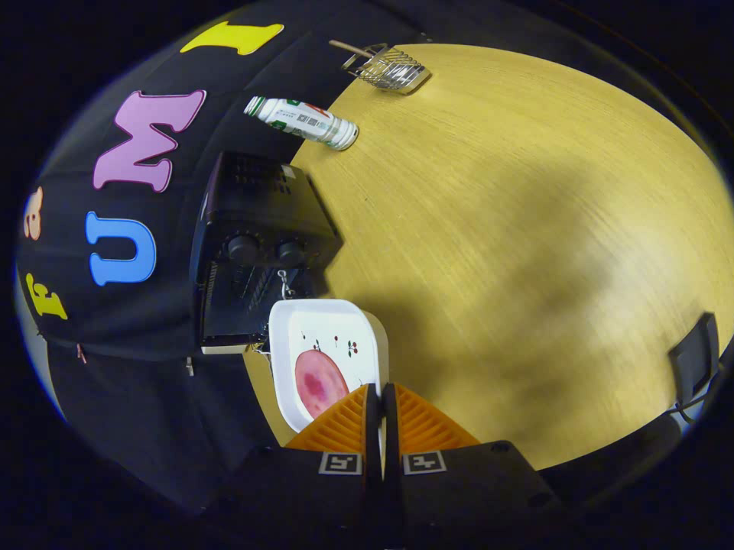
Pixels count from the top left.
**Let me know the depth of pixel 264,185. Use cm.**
32.9 cm

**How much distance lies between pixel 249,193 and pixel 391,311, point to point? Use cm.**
25.7 cm

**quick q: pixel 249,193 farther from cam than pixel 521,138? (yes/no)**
yes

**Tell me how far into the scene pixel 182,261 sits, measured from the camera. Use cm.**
69.3 cm

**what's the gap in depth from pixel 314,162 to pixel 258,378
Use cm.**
20.5 cm

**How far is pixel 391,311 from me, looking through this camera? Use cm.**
30.7 cm

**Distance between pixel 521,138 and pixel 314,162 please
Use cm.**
40.8 cm

